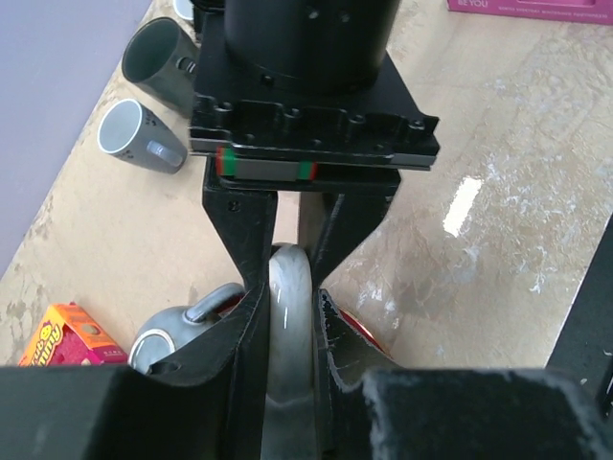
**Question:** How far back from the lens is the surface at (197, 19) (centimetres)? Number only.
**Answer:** 15.4

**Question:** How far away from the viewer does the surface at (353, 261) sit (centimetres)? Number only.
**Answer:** 35.8

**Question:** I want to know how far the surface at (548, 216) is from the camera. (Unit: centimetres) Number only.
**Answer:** 30.0

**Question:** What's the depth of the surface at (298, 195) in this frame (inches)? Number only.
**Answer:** 15.9

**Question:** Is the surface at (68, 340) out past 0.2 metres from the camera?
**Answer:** Yes.

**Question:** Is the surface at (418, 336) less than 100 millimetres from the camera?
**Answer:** No.

